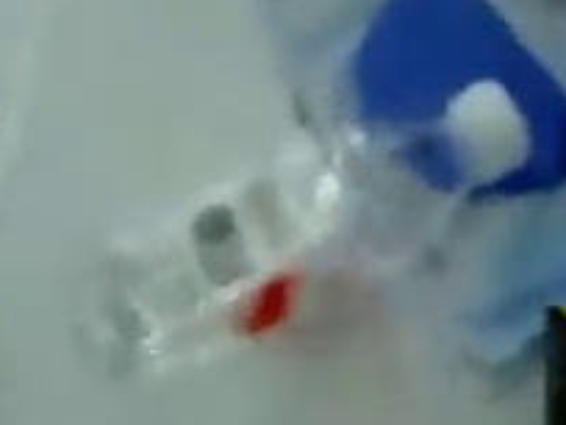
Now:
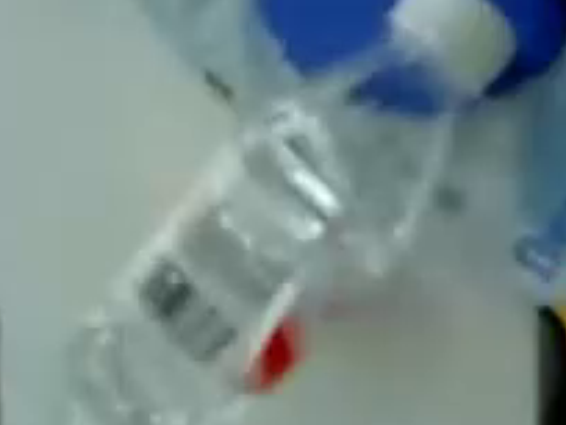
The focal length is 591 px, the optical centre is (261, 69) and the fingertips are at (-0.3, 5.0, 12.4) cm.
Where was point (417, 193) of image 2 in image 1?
[414, 244]
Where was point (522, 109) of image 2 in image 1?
[516, 212]
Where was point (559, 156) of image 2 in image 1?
[531, 256]
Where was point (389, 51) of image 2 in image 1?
[435, 131]
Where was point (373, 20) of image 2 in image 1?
[433, 105]
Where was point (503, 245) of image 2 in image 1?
[463, 306]
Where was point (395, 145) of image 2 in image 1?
[410, 203]
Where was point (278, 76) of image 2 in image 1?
[347, 120]
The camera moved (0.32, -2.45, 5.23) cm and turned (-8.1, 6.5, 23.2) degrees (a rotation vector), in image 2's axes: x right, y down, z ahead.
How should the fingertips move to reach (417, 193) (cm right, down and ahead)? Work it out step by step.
In image 1: (414, 244)
Lens distortion: large, but it has little effect on this depth
Without the rotation = (414, 244) rotated by (8.1, -6.5, -23.2) degrees = (380, 98)
Parallax in y = 98 - 193 = -95 px
Pixels from centre = 98 - 69 = 29 px
Depth = (focal length * move down - pixels from centre * move ahead) / parallax = (591 * (-2.45) - 29 * 5.23) / (-95) = (-1447.95 - 151.67) / (-95) = -1599.62 / (-95) = 16.8 cm
Right of the camera ~ 4.6 cm
Down from the camera ~ 3.7 cm
Offset = (right, down, depth) - fingertips = (4.6, 3.7, 16.8) - (-0.3, 5.0, 12.4) = (4.9, -1.3, 4.4) cm
If I closed now, would that point be between the fingertips? no
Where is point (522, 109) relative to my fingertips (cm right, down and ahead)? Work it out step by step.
In image 1: (516, 212)
Lens distortion: large, but it has little effect on this depth
Without the rotation = (516, 212) rotated by (8.1, -6.5, -23.2) degrees = (456, 32)
Parallax in y = 32 - 109 = -77 px
Pixels from centre = 32 - 69 = -37 px
Depth = (focal length * move down - pixels from centre * move ahead) / parallax = (591 * (-2.45) - (-37) * 5.23) / (-77) = (-1447.95 - (-193.51)) / (-77) = -1254.44 / (-77) = 16.3 cm
Right of the camera ~ 7.8 cm
Down from the camera ~ 1.2 cm
Offset = (right, down, depth) - fingertips = (7.8, 1.2, 16.3) - (-0.3, 5.0, 12.4) = (8.1, -3.8, 3.9) cm
If I closed now, would that point be between the fingertips? no
